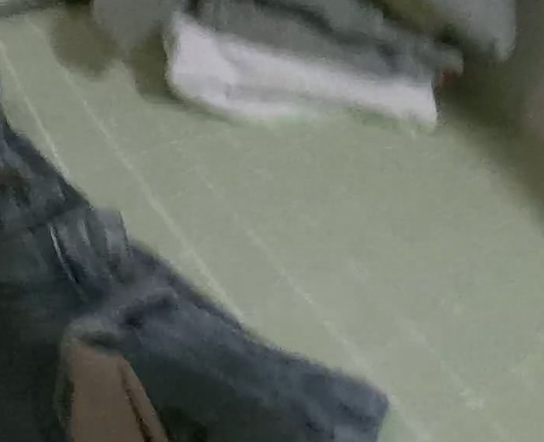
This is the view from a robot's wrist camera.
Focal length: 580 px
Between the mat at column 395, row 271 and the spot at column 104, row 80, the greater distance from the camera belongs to the spot at column 104, row 80.
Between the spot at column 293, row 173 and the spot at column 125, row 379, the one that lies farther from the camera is the spot at column 293, row 173.
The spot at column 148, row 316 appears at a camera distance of 23 centimeters.
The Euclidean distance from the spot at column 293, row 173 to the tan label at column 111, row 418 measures 22 centimeters.
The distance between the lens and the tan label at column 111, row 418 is 18 centimeters.
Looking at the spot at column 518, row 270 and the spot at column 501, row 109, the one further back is the spot at column 501, row 109.
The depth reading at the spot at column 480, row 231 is 37 centimeters.
